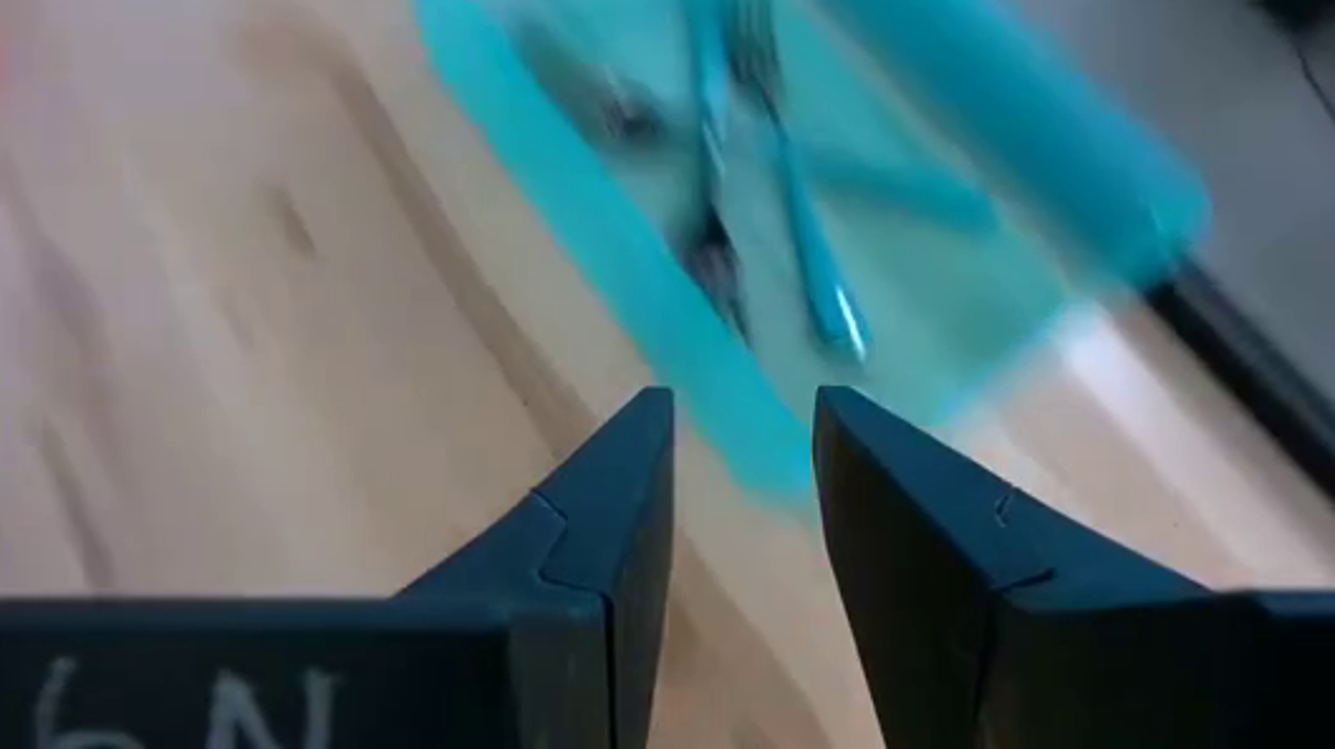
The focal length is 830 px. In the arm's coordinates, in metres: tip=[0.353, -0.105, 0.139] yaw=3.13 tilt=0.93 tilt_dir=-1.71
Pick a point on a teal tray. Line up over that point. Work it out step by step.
Teal tray: pixel (967, 293)
Spot straight below the gripper: (632, 627)
Offset right in the image ≈ 0.126 m
Offset up in the image ≈ 0.126 m
Image right, in the arm's axes = (cos(yaw), sin(yaw)) = (cos(3.13), sin(3.13)) = (-1.000, 0.012)
Image up, in the arm's axes = (-sin(yaw), cos(yaw)) = (-0.012, -1.000)
Move = offset right × image right + offset up × image up = 0.126 × (-1.000, 0.012) + 0.126 × (-0.012, -1.000) = (-0.128, -0.124) m
New position = tip + move = (0.353, -0.105) + (-0.128, -0.124) = (0.225, -0.229) m
Length of the move = √((-0.128)² + (-0.124)²) = 0.178 m
Lined up to begin with (within 0.02 m)? 0.178 ≥ 0.02, so no
